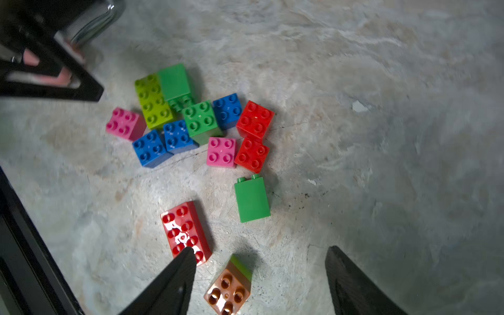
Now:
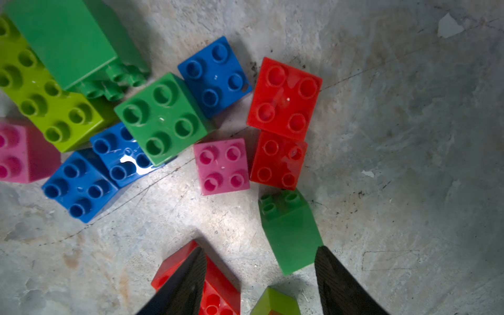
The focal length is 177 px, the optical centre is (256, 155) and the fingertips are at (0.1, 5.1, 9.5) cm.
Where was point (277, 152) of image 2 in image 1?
[251, 147]
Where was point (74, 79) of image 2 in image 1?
[169, 98]
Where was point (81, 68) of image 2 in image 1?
[174, 94]
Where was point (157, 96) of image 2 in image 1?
[201, 107]
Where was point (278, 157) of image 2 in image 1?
[251, 150]
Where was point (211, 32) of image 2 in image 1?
[232, 92]
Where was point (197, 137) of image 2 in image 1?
[212, 127]
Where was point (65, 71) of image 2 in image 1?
[168, 94]
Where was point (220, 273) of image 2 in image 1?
[202, 231]
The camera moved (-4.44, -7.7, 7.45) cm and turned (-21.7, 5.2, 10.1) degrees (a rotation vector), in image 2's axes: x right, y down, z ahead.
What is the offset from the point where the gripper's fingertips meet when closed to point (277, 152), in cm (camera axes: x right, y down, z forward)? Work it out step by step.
Match in image 1: (251, 147)
Lens distortion: small
With the camera's turn undone = (251, 147) rotated by (21.7, -5.2, -10.1) degrees = (226, 78)
Parallax in y = 78 - 152 = -74 px
Pixels from centre = 78 - 155 = -77 px
Depth = (focal length * move down - pixels from centre * move ahead) / parallax = (177 * (-7.7) - (-77) * 7.45) / (-74) = (-1362.9 - (-573.65)) / (-74) = -789.25 / (-74) = 10.7 cm
Right of the camera = (x - centre x) * depth / focal length = (277 - 256) * 10.7 / 177 = 1.3 cm
Down from the camera = (y - centre y) * depth / focal length = (152 - 155) * 10.7 / 177 = -0.2 cm
From the fingertips = (right, down, depth) - fingertips = (1.3, -0.2, 10.7) - (0.1, 5.1, 9.5) = (1.2, -5.3, 1.2) cm
Between the fingers? no
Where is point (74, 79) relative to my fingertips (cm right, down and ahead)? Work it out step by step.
Match in image 1: (169, 98)
Lens distortion: small, but non-square pixels can throw off triangulation
Depth by eye: about 8.4 cm
Right of the camera: about -8.7 cm
Down from the camera: about -3.4 cm
From the fingertips = (right, down, depth) - fingertips = (-8.7, -3.4, 8.4) - (0.1, 5.1, 9.5) = (-8.8, -8.5, -1.1) cm
Between the fingers? no
